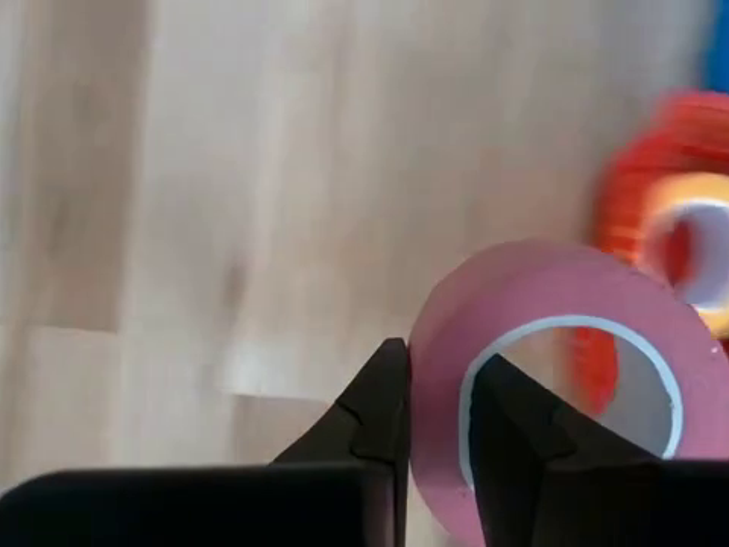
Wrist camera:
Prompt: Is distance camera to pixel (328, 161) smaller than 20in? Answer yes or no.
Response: yes

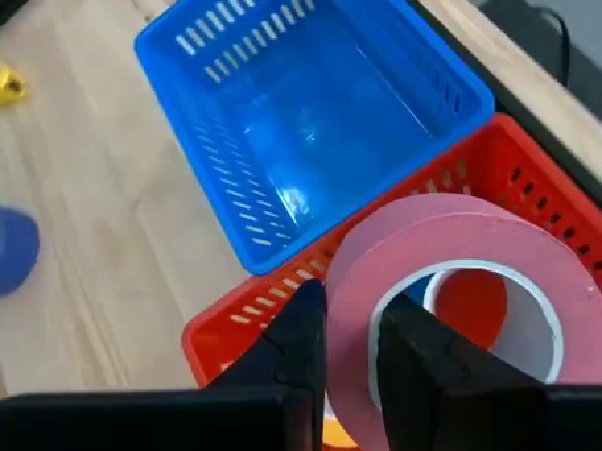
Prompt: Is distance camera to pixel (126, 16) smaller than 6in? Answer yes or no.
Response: no

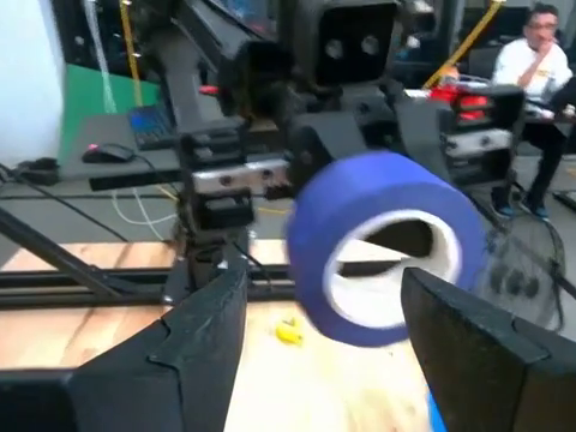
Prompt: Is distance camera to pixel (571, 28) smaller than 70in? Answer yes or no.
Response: no

